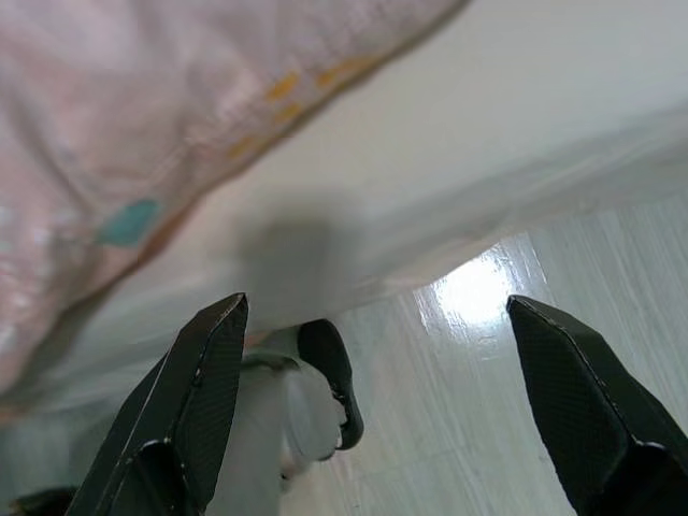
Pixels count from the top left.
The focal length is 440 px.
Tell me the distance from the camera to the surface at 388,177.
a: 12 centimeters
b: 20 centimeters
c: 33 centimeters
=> b
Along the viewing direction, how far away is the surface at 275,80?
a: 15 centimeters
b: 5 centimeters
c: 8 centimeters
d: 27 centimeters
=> a
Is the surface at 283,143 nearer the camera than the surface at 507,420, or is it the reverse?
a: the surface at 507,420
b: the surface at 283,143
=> b
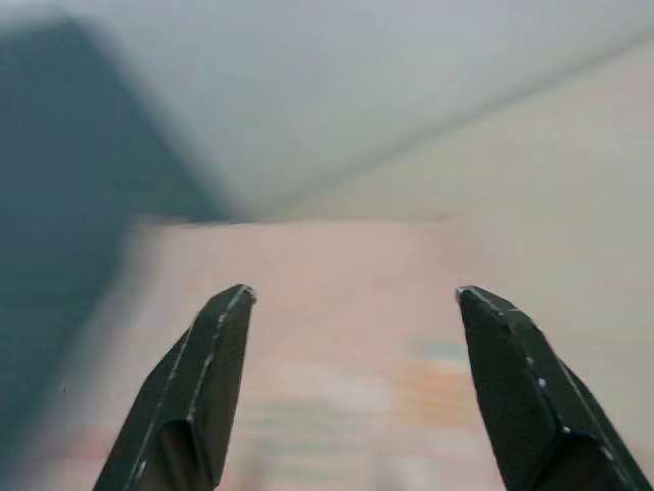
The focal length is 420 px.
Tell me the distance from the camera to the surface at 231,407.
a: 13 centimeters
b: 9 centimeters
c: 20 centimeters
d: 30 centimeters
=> b
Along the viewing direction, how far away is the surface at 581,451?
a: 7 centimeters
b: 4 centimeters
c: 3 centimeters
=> a
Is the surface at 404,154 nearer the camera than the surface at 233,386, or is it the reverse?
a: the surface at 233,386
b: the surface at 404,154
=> a
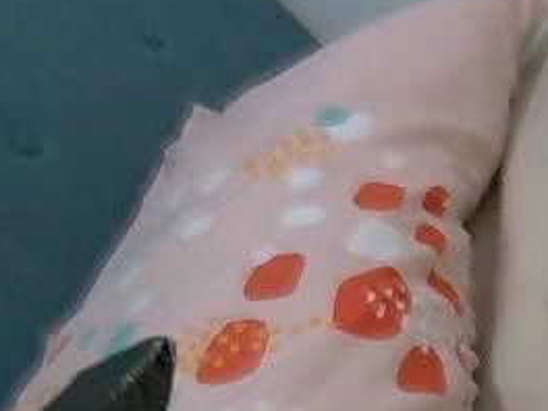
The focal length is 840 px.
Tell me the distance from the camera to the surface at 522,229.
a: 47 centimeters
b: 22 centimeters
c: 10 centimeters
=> a
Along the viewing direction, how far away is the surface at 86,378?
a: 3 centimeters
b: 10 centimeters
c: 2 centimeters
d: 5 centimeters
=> b
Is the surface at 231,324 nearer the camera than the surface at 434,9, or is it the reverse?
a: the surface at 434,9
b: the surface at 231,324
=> b
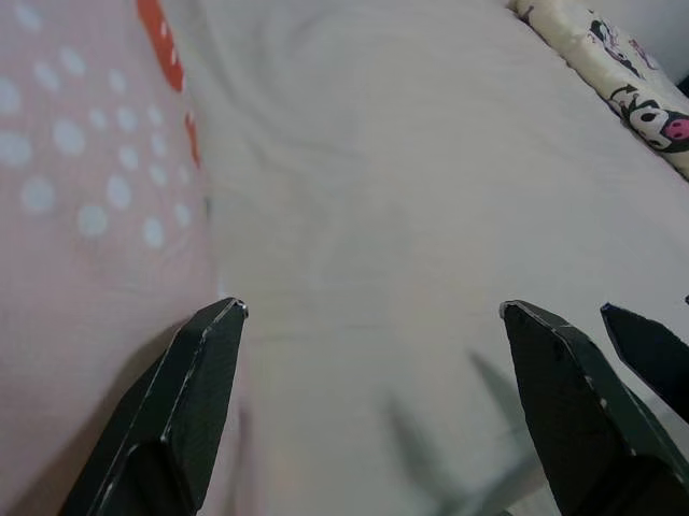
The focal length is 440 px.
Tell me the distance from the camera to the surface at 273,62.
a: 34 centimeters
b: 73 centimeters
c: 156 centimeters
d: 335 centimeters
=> a
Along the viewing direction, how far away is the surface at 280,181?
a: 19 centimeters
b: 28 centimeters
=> b
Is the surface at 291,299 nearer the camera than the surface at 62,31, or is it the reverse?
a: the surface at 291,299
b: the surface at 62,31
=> b
